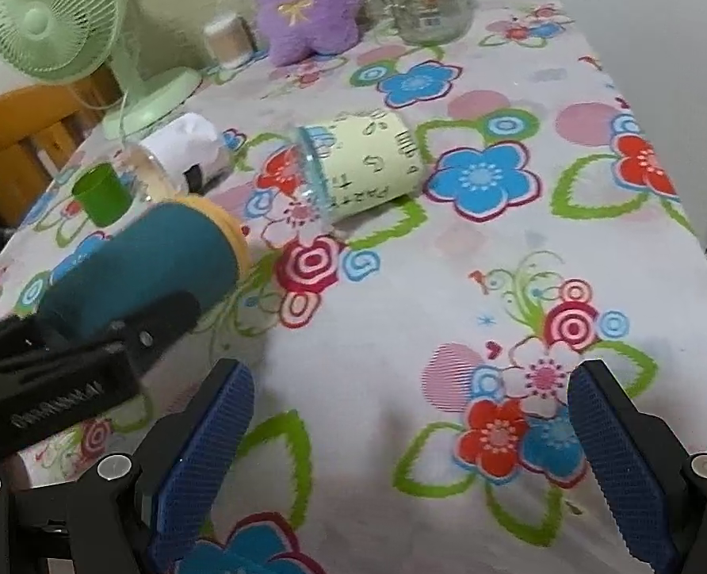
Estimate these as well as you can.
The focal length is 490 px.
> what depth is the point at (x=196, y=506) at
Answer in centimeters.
About 8.5 centimeters
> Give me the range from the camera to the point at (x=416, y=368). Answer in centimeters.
About 24.1 centimeters
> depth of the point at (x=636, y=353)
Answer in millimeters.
About 203 millimeters
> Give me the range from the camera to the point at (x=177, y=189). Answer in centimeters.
About 38.3 centimeters
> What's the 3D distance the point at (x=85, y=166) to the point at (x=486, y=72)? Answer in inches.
About 21.1 inches
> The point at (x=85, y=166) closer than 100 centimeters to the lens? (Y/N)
Y
